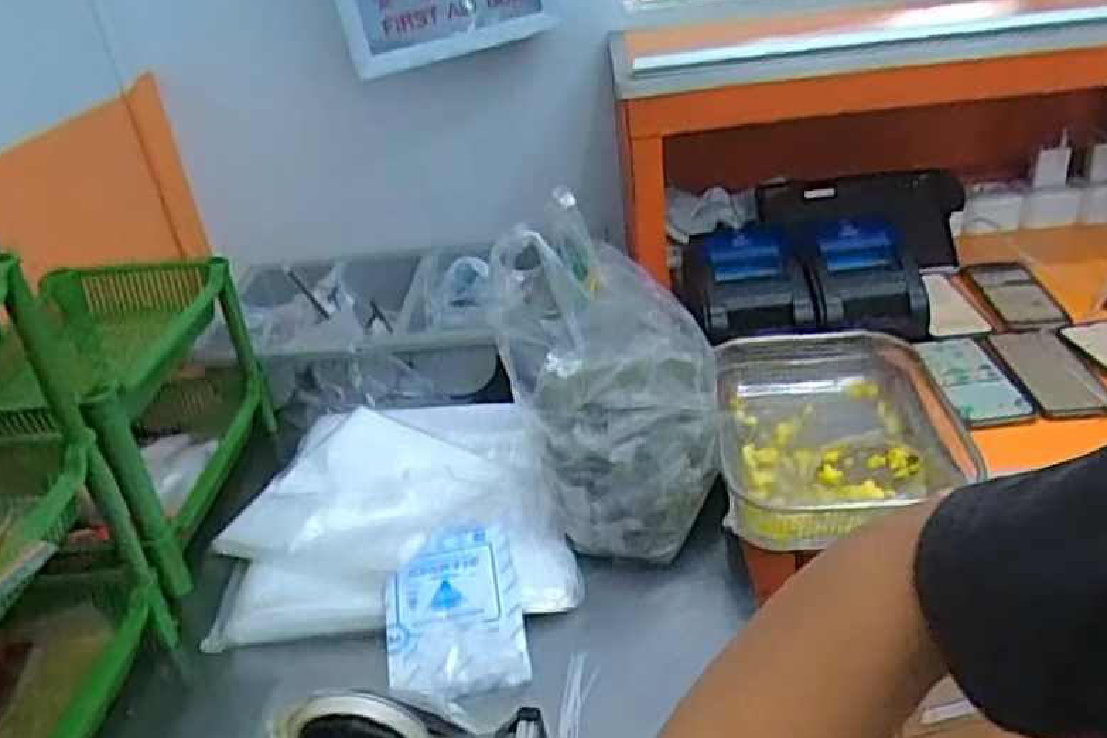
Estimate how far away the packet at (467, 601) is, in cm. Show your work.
Edges: (454, 526), (453, 701)
Physical size across the line of sight ~ 14.1 cm
Size in the image = sqrt((454 - 453)**2 + (701 - 526)**2) = 175 px
Focal length ~ 910 px
Distance from the camera = focal length * physical size / size in the image = 910 * 14.1 / 175 = 73.3 cm
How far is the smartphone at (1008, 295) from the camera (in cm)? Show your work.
Edges: (960, 272), (1070, 321)
Physical size across the line of sight ~ 14.9 cm
Size in the image = sqrt((1070 - 960)**2 + (321 - 272)**2) = 120 px
Distance from the camera = focal length * physical size / size in the image = 910 * 14.9 / 120 = 113.0 cm
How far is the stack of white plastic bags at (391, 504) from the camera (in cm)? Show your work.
Edges: (202, 641), (582, 598)
Physical size across the line of sight ~ 36.3 cm
Size in the image = sqrt((582 - 202)**2 + (641 - 598)**2) = 382 px
Distance from the camera = focal length * physical size / size in the image = 910 * 36.3 / 382 = 86.5 cm
